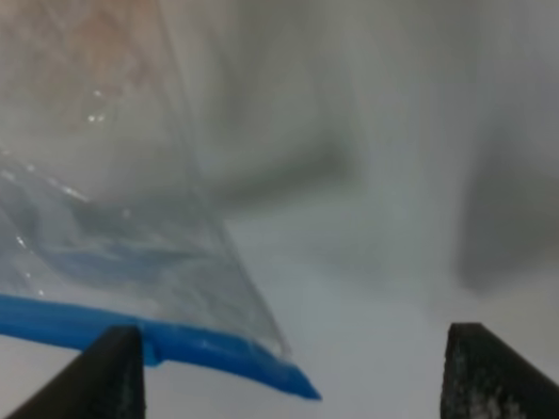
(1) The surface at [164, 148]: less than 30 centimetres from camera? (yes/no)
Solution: Yes.
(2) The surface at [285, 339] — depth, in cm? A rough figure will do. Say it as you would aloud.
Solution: Eighteen centimetres.
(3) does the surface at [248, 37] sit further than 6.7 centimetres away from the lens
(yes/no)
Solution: Yes.
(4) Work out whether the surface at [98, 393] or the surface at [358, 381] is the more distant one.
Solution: The surface at [358, 381].
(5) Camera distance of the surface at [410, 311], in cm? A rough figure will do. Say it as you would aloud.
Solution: Fifteen centimetres.
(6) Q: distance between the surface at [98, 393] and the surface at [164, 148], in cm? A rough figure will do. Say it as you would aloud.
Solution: Ten centimetres.
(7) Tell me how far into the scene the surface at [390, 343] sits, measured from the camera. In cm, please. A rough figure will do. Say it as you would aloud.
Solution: Fifteen centimetres.
